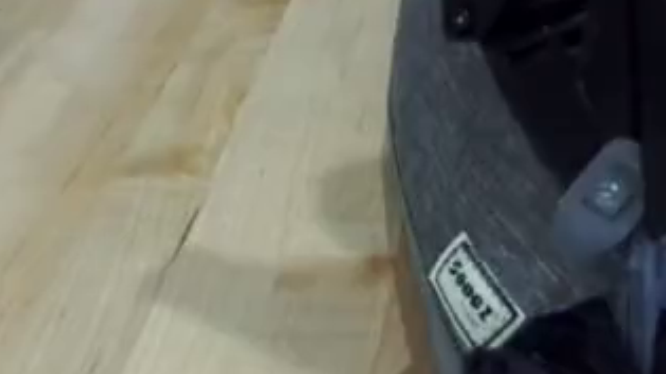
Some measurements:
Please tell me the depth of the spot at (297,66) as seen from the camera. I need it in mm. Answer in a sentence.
The camera sees the spot at (297,66) at a depth of 416 mm.
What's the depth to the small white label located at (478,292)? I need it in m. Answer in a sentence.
The camera sees the small white label located at (478,292) at a depth of 0.208 m.
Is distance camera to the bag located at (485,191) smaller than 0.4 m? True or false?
true
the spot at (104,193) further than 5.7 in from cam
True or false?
true
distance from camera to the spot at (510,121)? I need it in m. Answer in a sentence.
The spot at (510,121) lies at roughly 0.211 m from the camera.
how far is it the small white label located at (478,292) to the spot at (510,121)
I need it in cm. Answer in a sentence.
The small white label located at (478,292) and the spot at (510,121) are 4.8 cm apart.
